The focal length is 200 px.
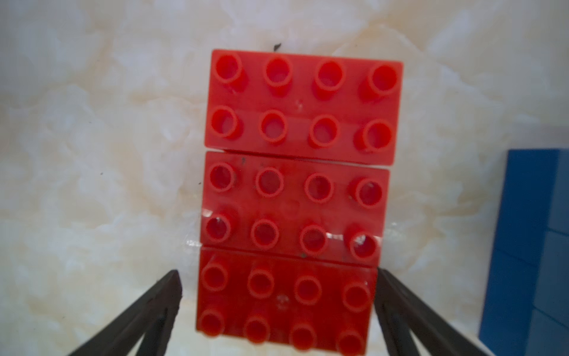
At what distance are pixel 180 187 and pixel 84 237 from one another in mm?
64

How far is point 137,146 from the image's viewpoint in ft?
0.361

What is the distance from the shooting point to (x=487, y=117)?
0.327ft

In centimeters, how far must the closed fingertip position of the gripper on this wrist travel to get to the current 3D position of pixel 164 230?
7.0

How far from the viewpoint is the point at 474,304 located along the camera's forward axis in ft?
0.346

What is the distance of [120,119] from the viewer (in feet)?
0.360

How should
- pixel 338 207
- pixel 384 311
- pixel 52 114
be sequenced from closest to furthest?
pixel 338 207
pixel 384 311
pixel 52 114

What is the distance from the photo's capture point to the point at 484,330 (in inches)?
4.10

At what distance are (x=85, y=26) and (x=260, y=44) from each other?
9.6 cm

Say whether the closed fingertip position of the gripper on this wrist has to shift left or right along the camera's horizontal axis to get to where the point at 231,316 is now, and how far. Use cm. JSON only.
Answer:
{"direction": "left", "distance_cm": 1.8}

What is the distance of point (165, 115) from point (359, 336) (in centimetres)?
12.7

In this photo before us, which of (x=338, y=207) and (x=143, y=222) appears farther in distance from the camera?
(x=143, y=222)

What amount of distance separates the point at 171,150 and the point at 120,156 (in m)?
0.029

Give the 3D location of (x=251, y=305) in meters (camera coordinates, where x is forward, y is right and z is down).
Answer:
(0.072, -0.010, 0.045)

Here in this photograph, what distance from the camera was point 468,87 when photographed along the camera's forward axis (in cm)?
9.9

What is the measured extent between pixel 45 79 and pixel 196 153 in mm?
94

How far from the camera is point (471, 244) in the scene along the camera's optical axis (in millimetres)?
104

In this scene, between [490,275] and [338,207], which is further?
[490,275]

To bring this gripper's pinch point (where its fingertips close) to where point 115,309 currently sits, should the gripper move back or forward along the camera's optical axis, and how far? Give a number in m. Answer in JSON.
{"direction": "forward", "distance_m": 0.021}

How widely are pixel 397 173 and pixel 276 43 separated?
89 mm

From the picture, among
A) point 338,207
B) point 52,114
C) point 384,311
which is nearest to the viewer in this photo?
point 338,207

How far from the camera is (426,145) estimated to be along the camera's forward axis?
0.334ft

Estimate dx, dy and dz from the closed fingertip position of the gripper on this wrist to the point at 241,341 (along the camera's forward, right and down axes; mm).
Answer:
(18, -22, 39)

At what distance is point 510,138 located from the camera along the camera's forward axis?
0.327 ft

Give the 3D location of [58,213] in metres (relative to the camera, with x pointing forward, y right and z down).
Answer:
(0.115, -0.127, 0.022)

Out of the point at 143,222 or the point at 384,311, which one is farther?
the point at 143,222

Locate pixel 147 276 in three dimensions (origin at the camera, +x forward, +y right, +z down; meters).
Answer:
(0.114, -0.075, 0.056)
